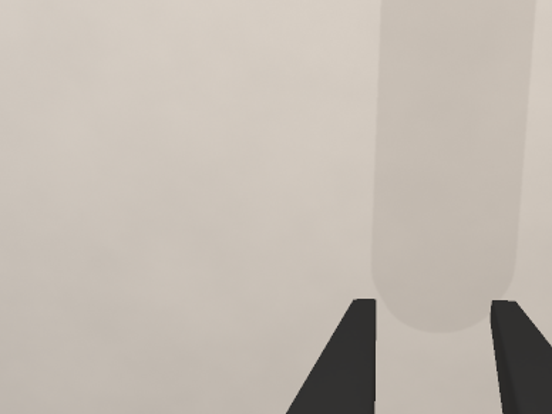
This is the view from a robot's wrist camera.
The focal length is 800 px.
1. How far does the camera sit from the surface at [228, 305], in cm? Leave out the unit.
42
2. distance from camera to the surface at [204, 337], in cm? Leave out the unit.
44
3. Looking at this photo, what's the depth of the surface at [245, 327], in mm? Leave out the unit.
432
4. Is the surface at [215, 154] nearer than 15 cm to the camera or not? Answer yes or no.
no
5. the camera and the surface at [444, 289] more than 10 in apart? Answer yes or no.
yes
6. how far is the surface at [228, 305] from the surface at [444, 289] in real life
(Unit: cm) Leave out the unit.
11
